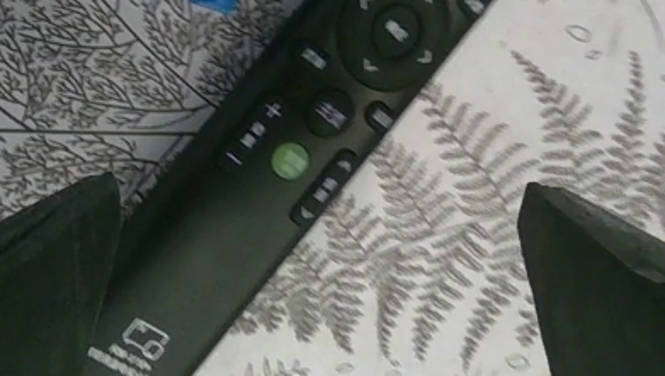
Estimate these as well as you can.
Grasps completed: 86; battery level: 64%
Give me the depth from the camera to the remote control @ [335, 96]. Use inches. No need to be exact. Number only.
7

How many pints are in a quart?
There are two pints in a quart.

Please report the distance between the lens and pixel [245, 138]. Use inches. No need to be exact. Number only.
7

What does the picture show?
A black handheld device with buttons lies diagonally on a pale surface printed with fern and branch patterns, with dark gripper fingers at both sides.

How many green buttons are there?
One green button

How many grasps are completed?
86 grasps

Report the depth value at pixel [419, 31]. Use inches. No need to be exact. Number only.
7

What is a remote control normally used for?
It is used to operate a device such as a TV from a distance.

